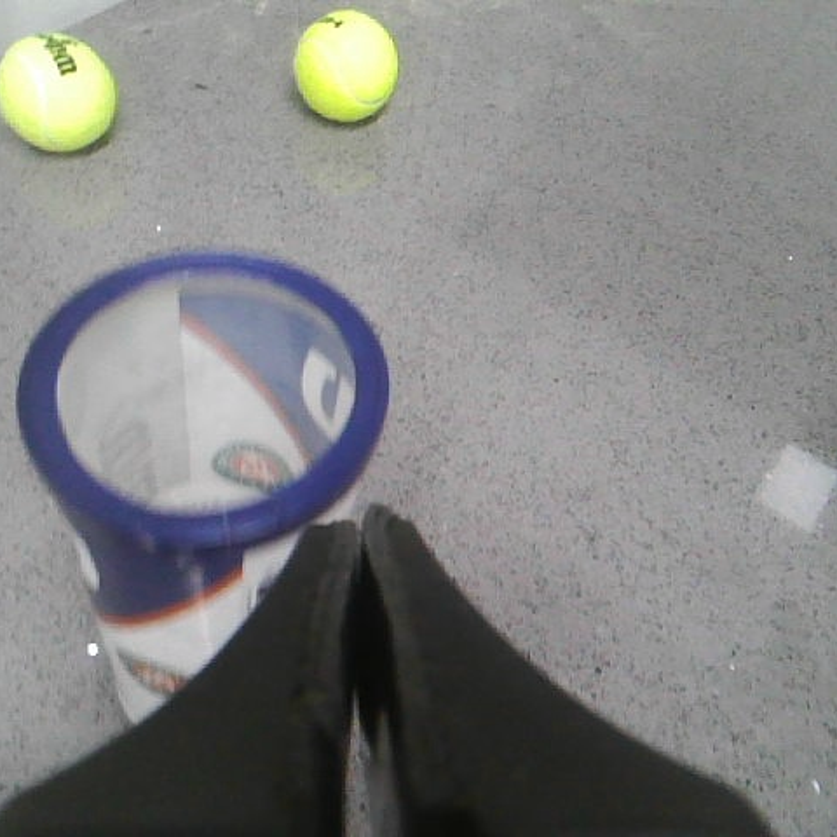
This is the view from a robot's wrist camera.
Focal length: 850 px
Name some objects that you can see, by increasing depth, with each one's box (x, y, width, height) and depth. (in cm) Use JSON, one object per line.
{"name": "white and blue cup", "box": [17, 253, 372, 469], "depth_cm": 17.2}
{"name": "yellow tennis ball", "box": [293, 9, 105, 113], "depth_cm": 52.7}

